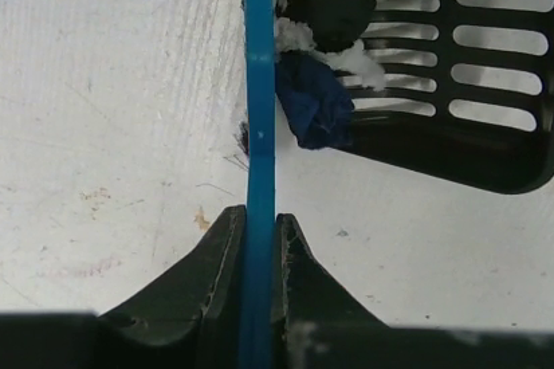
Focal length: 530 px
Q1. Of the thin blue brush and the black slotted scoop, which one is farther from the camera?
A1. The black slotted scoop

Q2. Estimate, in the real 3D scene, the distance from the black slotted scoop near x=483, y=11 to the dark blue scrap near x=311, y=98. [centimetres]
A2. Approx. 7.1 centimeters

Q3. So how long's the dark blue scrap, in centimetres?
A3. Approx. 4.2 centimeters

Q4. The dark blue scrap — how wide is it in reality, in centimetres?
A4. Approx. 2.6 centimeters

